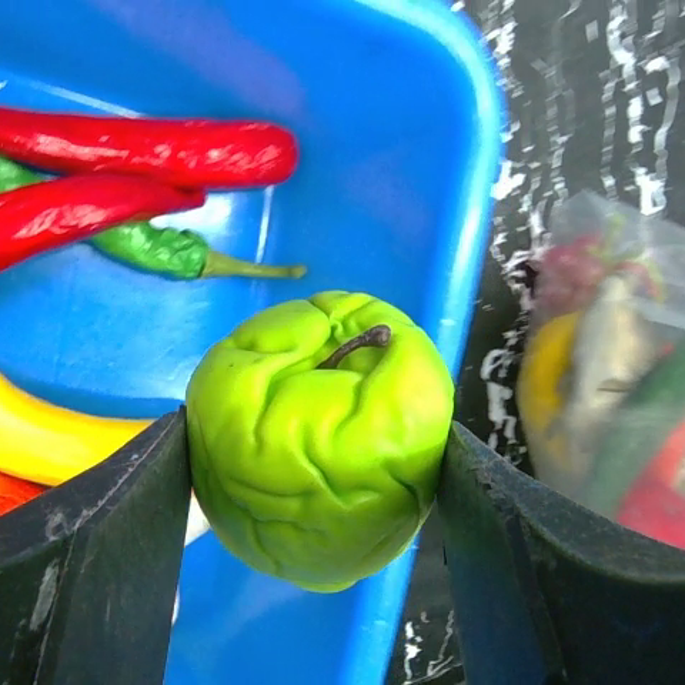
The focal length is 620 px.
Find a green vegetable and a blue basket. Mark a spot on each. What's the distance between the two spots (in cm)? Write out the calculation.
Green vegetable: at (318, 391), depth: about 12.2 cm
Blue basket: at (366, 72), depth: about 21.6 cm
Difference in the image plane: about 10.7 cm
Depth difference = 21.6 - 12.2 = 9.4 cm
Distance = sqrt(difference in the image plane^2 + depth difference^2) = sqrt(10.7^2 + 9.4^2) = 14.2 cm
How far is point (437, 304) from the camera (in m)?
0.213
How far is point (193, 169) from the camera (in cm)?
26.3
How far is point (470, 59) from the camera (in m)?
0.202
